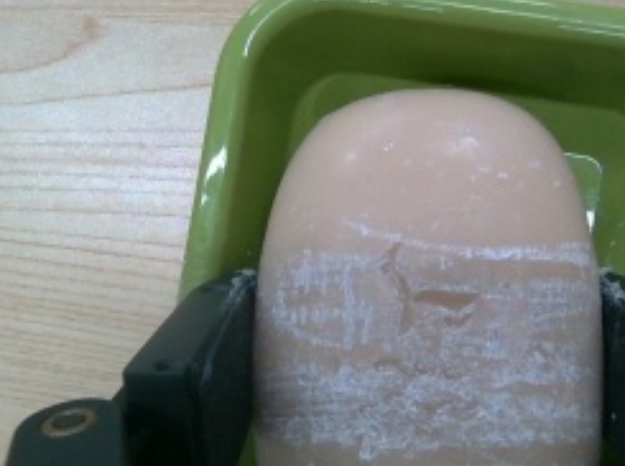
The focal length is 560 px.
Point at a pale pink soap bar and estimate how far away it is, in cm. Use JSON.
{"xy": [427, 334], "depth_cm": 7.6}
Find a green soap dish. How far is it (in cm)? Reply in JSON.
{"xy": [485, 54], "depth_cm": 8.7}
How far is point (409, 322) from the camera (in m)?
0.075
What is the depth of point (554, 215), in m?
0.077
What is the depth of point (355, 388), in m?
0.077
